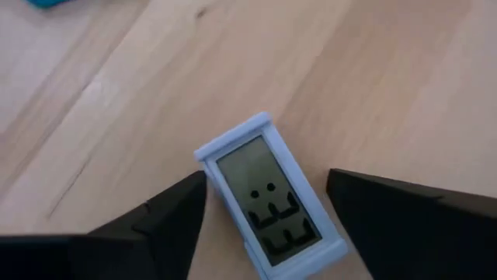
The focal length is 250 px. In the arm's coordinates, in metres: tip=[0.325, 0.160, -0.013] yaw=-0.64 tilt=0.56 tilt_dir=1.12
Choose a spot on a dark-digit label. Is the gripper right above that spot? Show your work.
Dark-digit label: pixel (267, 203)
Where the gripper would land: (271, 183)
Gap right in the image ≈ -0.002 m
Gap up in the image ≈ -0.008 m
Image right, in the arm's axes = (cos(yaw), sin(yaw)) = (cos(-0.64), sin(-0.64)) = (0.802, -0.597)
Image up, in the arm's axes = (-sin(yaw), cos(yaw)) = (0.597, 0.802)
Move = gap right · image right + gap up · image up = -0.002 · (0.802, -0.597) + (-0.008) · (0.597, 0.802) = (-0.006, -0.005) m
Goal = tip + move = (0.325, 0.160) + (-0.006, -0.005) = (0.319, 0.155) m
Length of the move = √((-0.006)² + (-0.005)²) = 0.008 m
Lined up (within 0.02 m)? 0.008 < 0.02, so yes
